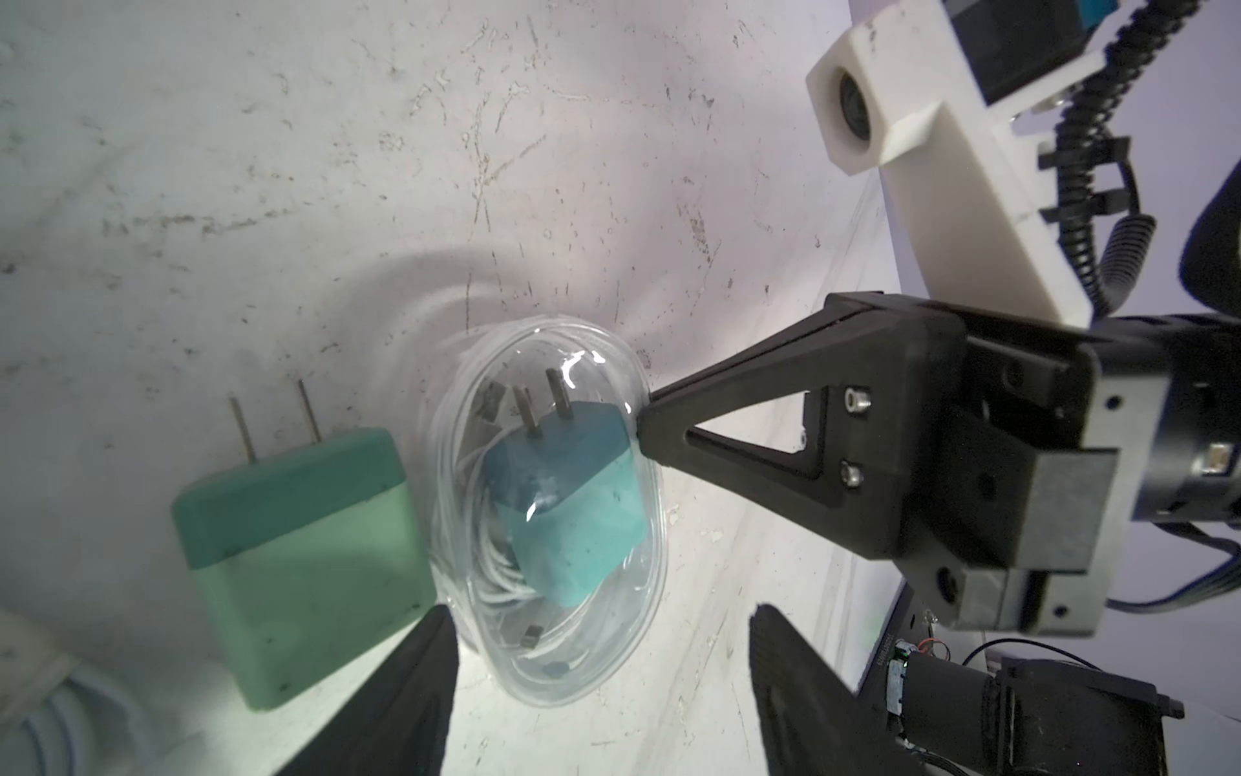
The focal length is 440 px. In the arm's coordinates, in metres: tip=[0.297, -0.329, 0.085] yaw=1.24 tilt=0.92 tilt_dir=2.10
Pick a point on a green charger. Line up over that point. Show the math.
Green charger: pixel (304, 548)
Where the gripper would land: (526, 593)
Gap right in the image ≈ -0.053 m
Gap up in the image ≈ 0.017 m
Image right, in the arm's axes = (cos(yaw), sin(yaw)) = (cos(1.24), sin(1.24)) = (0.325, 0.946)
Image up, in the arm's axes = (-sin(yaw), cos(yaw)) = (-0.946, 0.325)
Move = gap right × image right + gap up × image up = -0.053 × (0.325, 0.946) + 0.017 × (-0.946, 0.325) = (-0.033, -0.045) m
Goal = tip + move = (0.297, -0.329) + (-0.033, -0.045) = (0.264, -0.374) m
Length of the move = √((-0.033)² + (-0.045)²) = 0.056 m
Already lined up (within 0.02 m)? 0.056 ≥ 0.02, so no
